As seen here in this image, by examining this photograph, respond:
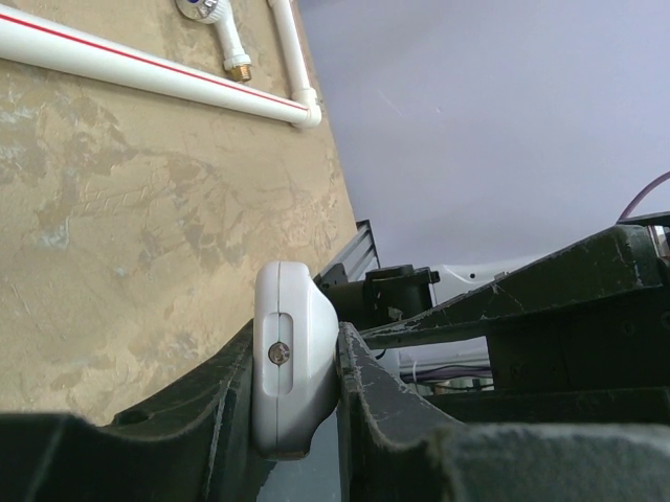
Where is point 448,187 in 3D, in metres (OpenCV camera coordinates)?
(0.193, -0.107, 0.769)

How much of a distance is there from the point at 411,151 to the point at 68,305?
2.050ft

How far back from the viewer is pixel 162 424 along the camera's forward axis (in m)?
0.071

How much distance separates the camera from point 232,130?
17.55 inches

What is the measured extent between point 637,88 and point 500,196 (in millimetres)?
237

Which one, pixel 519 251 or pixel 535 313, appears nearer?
pixel 535 313

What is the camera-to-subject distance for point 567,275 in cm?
15.4

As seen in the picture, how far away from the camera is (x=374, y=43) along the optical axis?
28.88 inches

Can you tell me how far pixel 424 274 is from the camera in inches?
19.18

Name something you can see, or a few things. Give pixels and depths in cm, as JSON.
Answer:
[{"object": "remote control", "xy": [290, 314], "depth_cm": 12.2}]

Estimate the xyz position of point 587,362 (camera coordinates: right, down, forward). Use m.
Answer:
(0.093, 0.041, 0.165)

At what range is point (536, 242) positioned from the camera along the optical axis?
29.68 inches

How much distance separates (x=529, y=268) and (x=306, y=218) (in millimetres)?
430

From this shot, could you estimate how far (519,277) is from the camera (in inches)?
6.56

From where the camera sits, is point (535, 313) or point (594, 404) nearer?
point (594, 404)

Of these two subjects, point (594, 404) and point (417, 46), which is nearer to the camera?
point (594, 404)

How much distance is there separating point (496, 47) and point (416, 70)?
0.124 meters

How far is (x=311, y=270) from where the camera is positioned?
1.864 feet
